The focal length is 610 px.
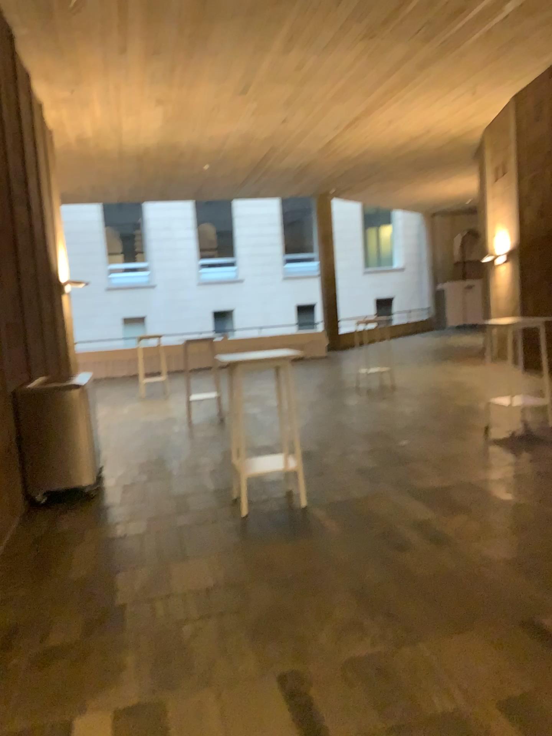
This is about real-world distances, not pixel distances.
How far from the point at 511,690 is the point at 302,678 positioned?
2.68 ft

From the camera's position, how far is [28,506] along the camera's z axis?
500cm

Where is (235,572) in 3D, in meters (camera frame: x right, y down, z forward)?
(-0.23, 1.25, 3.62)

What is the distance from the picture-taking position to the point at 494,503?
4.41m

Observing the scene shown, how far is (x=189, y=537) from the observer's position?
13.9 ft

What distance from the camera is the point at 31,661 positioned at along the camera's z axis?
9.32ft

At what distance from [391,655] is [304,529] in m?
1.62

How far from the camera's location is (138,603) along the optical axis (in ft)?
10.8

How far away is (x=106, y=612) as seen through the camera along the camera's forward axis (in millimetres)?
3234

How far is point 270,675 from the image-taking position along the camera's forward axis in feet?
8.40

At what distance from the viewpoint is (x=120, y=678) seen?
8.61ft

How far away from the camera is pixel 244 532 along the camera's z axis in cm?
426

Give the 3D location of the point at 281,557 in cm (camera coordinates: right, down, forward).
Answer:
(4, 122, 378)

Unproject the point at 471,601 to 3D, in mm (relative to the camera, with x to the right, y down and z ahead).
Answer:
(979, 1199, 3057)
